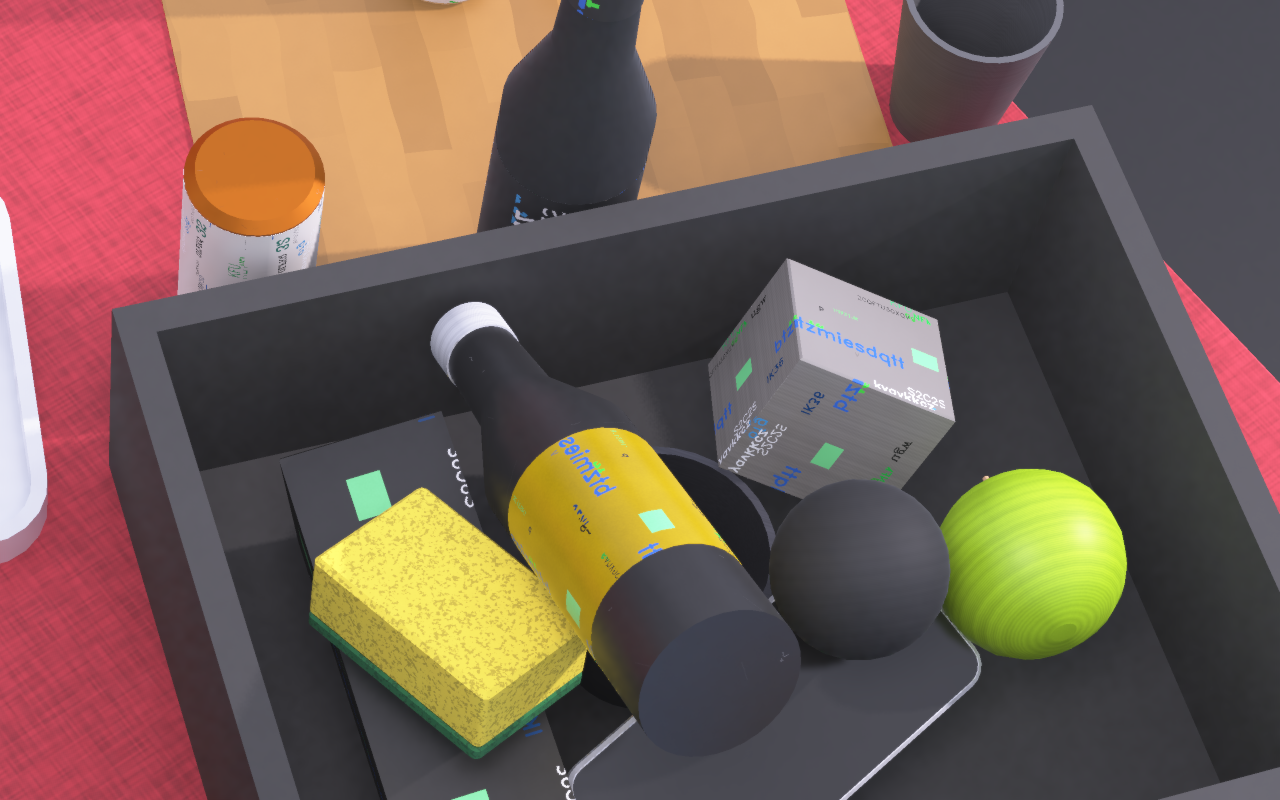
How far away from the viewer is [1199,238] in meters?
2.615

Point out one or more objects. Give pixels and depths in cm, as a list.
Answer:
- sponge (446, 622): 125.7 cm
- box (828, 386): 134.0 cm

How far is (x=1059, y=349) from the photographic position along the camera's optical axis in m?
1.476

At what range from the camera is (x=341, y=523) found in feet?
4.371

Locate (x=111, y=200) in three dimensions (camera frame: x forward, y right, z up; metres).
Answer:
(1.481, -0.219, 0.083)

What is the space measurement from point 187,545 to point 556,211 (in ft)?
0.681

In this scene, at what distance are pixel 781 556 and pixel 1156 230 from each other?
1364 mm

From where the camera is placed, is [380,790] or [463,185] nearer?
[380,790]

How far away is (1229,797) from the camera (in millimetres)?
1280

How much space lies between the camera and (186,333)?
4.341ft

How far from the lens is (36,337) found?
1.444 meters

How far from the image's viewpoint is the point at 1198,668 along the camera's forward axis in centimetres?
141.1

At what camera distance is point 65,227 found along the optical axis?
1.472 meters

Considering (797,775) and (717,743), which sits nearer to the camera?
(717,743)

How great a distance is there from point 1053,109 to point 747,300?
49.22 inches

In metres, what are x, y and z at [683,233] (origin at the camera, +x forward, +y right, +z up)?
(1.380, 0.017, 0.064)

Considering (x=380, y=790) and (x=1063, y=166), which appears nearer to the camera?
(x=380, y=790)

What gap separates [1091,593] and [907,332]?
128mm
